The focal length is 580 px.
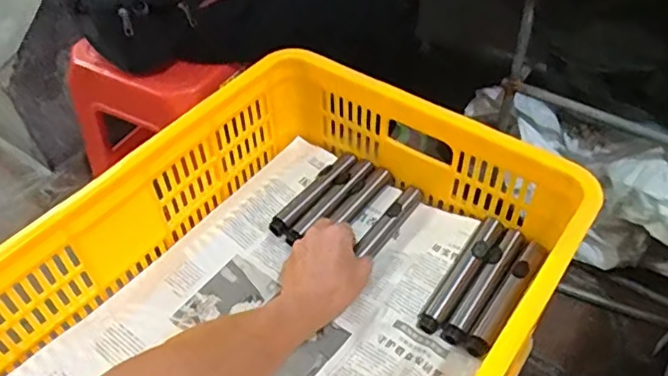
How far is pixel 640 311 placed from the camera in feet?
3.769

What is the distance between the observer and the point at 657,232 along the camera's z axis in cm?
96.8

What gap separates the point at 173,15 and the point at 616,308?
0.997 metres

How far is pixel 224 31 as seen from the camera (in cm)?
93.2

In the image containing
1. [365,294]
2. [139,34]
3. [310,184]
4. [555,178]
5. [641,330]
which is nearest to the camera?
[555,178]

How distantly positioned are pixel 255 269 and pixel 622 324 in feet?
2.710

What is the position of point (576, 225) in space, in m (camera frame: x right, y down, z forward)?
(0.224, 0.034, 0.537)

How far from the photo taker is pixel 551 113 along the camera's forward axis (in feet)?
3.671

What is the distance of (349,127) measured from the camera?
2.453 feet

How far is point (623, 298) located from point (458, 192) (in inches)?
26.97

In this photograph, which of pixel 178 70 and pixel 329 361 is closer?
pixel 329 361

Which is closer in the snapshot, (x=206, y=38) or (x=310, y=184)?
(x=310, y=184)

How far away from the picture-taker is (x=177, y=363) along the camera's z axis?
14.18 inches

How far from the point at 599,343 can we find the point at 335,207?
69.8cm

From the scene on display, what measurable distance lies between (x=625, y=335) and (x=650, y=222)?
277 mm

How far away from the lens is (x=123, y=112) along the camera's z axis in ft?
3.374

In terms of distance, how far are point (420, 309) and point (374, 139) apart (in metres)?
0.218

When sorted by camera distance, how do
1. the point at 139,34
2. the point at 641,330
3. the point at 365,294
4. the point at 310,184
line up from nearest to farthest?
1. the point at 365,294
2. the point at 310,184
3. the point at 139,34
4. the point at 641,330

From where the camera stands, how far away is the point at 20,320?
574 mm

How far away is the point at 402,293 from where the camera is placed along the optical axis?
64.5cm

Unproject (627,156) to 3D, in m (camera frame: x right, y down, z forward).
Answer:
(0.518, -0.055, 1.027)

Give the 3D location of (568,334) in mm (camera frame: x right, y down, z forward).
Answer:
(457, 285, 1135)

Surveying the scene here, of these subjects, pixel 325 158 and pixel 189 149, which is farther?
pixel 325 158
